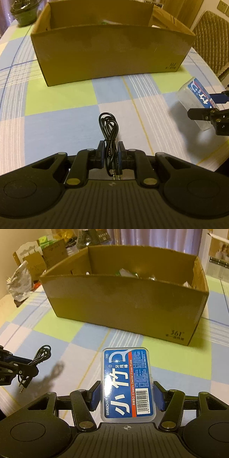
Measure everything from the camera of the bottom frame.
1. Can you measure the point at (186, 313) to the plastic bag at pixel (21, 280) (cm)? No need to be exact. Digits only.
125
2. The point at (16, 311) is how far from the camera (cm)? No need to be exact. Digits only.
41
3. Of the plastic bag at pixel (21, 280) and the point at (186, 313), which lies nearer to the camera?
point at (186, 313)
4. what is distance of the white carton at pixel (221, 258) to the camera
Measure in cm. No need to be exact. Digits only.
33
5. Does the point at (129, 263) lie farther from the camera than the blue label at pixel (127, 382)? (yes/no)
yes
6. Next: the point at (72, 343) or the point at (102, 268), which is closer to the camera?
point at (72, 343)
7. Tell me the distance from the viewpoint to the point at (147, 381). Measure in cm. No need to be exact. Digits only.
12
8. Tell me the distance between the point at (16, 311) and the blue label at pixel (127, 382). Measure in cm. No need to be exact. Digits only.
49
